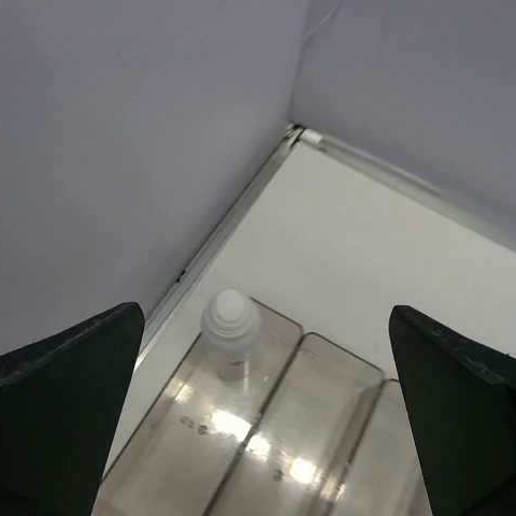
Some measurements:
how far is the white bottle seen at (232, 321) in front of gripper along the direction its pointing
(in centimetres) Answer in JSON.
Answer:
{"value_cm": 5.3}
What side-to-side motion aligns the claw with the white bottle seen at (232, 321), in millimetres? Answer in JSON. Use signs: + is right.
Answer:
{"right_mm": -24}
